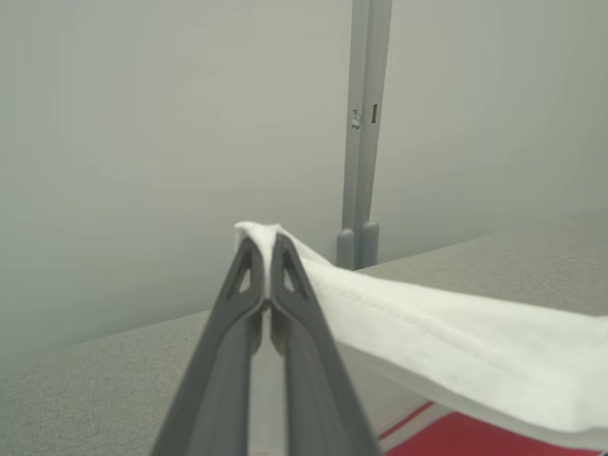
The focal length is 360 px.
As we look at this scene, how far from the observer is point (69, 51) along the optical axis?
45.2 centimetres

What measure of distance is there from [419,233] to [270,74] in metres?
0.54

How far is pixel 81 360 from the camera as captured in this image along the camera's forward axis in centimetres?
38.4

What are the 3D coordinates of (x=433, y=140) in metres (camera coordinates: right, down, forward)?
(0.264, -0.181, 0.785)

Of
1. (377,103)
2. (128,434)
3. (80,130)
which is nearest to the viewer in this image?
(128,434)

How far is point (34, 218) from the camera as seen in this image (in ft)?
1.77

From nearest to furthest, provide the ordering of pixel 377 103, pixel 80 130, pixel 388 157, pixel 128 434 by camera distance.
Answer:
pixel 128 434 < pixel 80 130 < pixel 377 103 < pixel 388 157

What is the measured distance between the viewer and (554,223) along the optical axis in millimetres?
610

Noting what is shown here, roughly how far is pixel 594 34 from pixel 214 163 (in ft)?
2.70

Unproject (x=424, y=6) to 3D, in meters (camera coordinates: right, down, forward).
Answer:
(0.201, -0.373, 0.628)

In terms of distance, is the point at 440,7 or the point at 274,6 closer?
the point at 274,6

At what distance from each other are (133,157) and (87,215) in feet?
0.43

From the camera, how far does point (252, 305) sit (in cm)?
8.0

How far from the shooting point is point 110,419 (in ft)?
1.05

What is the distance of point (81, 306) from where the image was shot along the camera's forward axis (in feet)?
2.15

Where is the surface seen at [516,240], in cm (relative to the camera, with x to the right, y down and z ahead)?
(30.8, 1.8, 57.1)

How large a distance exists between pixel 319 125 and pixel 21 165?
49.4 cm

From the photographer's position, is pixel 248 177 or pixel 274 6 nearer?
pixel 274 6

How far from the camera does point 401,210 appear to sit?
0.85m

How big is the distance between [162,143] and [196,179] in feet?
0.28

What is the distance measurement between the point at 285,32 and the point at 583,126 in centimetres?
78.2

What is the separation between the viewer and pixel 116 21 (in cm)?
45.9

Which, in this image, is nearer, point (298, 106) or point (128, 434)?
point (128, 434)
